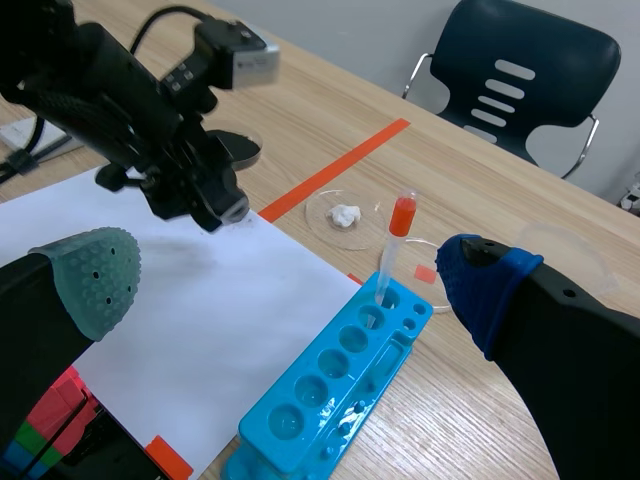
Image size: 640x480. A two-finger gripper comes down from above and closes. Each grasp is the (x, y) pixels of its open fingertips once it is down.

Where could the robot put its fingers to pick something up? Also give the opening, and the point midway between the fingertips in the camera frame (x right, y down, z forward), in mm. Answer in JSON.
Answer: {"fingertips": [[316, 219], [373, 220]], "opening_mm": 65, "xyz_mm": [21, -19, 426]}

